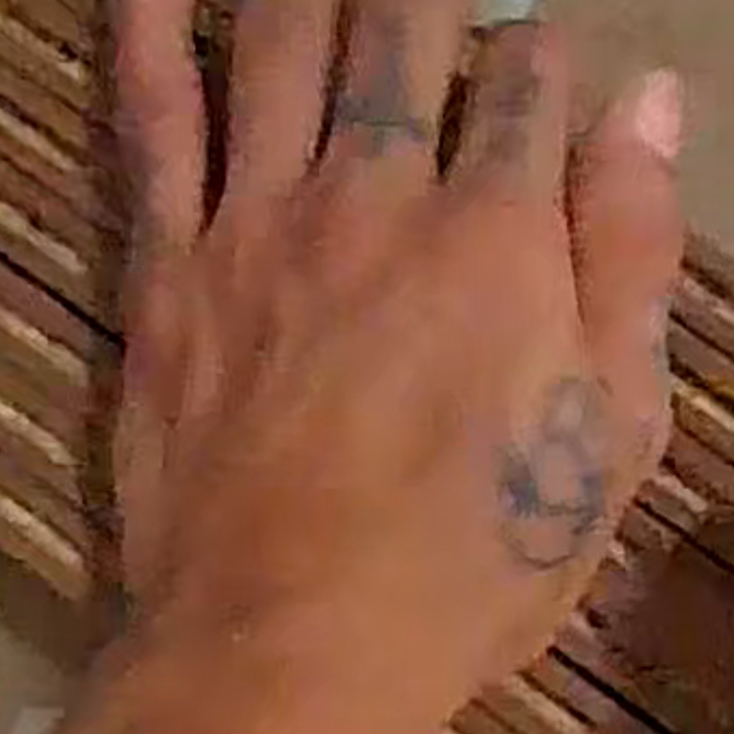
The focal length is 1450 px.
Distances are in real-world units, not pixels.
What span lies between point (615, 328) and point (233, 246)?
0.218ft

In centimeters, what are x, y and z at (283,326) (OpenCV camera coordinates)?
(-1.4, -0.7, 24.2)

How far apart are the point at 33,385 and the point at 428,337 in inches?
3.72

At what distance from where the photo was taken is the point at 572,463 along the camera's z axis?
0.23 meters

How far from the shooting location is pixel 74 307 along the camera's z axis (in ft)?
0.94

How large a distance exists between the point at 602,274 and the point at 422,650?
7.1 centimetres

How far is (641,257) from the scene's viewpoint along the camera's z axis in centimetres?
24.6

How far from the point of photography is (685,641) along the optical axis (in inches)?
10.43

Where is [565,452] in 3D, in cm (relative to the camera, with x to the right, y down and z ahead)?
(3.2, 1.4, 23.0)

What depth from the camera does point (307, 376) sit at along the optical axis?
9.39 inches

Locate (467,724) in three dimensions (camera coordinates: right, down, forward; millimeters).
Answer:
(19, 68, 271)

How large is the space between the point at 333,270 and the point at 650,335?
5.5 centimetres

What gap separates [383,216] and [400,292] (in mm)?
14

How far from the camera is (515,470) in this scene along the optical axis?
227mm

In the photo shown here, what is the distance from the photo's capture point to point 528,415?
22.8 centimetres

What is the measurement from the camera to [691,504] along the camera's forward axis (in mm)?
265

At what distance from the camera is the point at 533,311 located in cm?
23.3
